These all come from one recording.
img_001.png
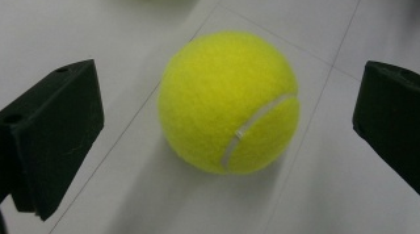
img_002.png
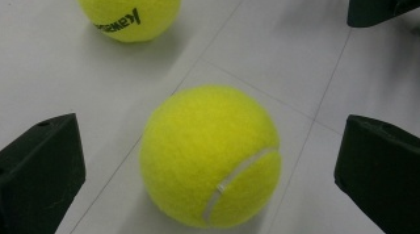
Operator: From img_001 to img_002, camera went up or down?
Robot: up
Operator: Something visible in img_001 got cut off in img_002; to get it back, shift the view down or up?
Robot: down
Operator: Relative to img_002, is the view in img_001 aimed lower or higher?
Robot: lower
